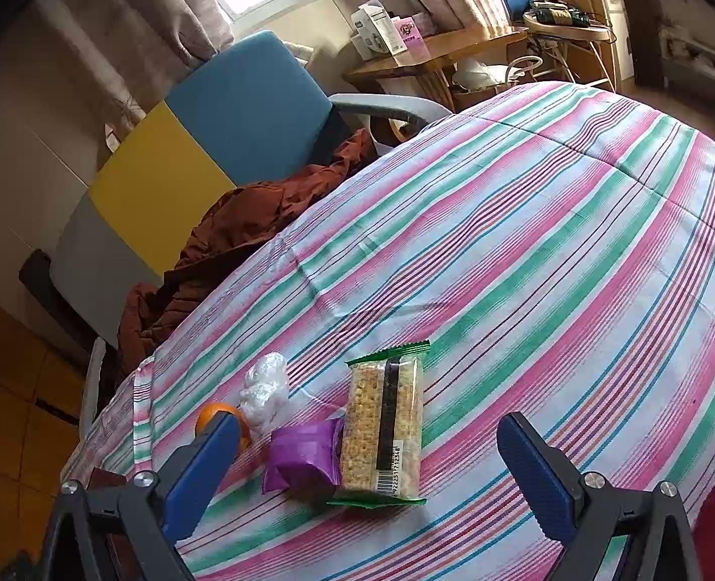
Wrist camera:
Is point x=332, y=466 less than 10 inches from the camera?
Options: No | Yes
Yes
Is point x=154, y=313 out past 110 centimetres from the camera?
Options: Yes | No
No
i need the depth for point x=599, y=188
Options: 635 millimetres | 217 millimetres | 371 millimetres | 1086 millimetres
217 millimetres
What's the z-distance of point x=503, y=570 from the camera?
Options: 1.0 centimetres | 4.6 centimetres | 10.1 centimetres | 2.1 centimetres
10.1 centimetres
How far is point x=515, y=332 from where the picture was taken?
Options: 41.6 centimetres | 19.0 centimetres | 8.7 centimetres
19.0 centimetres
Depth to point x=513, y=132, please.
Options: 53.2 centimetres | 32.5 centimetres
32.5 centimetres
